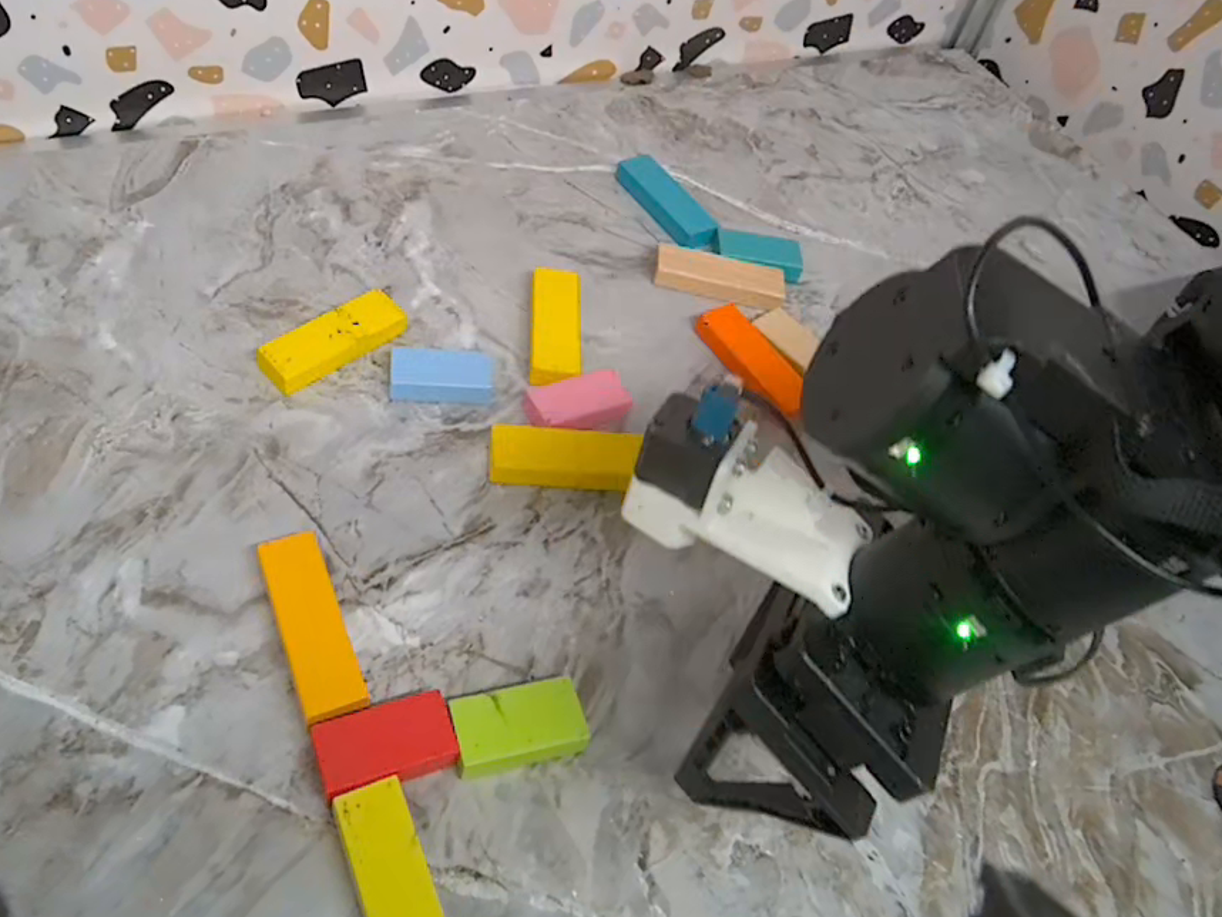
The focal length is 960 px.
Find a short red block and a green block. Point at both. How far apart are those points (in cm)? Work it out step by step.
Short red block: pixel (398, 739), depth ≈ 42.0 cm
Green block: pixel (521, 728), depth ≈ 43.0 cm
Offset across the image ≈ 5.5 cm
Depth offset = 43.0 − 42.0 = 1.0 cm
Straight-line distance = √(offset across the image² + depth offset²) = √(5.5² + 1.0²) = 5.6 cm
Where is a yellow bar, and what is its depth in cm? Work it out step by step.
Position in the image: (294, 568)
Edge pixels: (285, 537), (339, 712)
Apparent span = √((339 − 285)² + (712 − 537)²) = 183 px
Actual span ≈ 8.6 cm
Depth = focal length × actual span ÷ apparent span = 960 × 8.6 ÷ 183 = 45.1 cm
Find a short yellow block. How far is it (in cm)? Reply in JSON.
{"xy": [530, 454], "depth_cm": 52.9}
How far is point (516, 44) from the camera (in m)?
0.796
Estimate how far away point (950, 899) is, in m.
0.420
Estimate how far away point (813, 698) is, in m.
0.328
